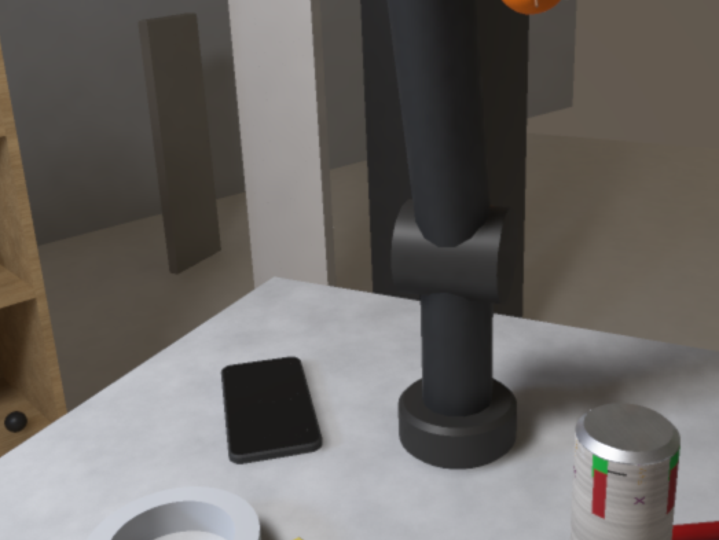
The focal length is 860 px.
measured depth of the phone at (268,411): 28.0 inches
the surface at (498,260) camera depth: 22.6 inches
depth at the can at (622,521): 16.9 inches
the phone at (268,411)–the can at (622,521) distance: 13.7 inches
